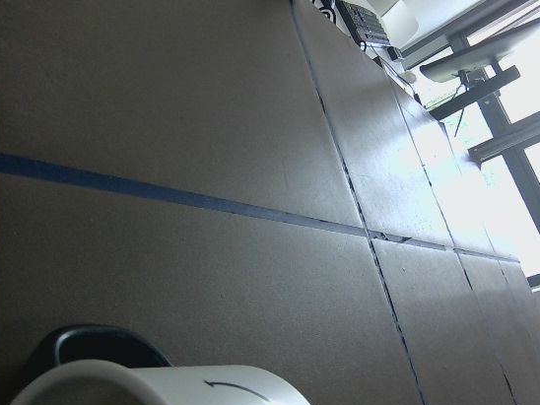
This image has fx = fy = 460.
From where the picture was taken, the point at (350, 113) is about 63.7 centimeters away.
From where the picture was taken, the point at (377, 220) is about 55.6 centimeters away.
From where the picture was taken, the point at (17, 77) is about 22.9 centimeters away.
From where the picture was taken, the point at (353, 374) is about 37.2 centimeters away.
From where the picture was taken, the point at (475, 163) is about 146.2 centimeters away.
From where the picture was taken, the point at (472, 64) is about 123.5 centimeters away.
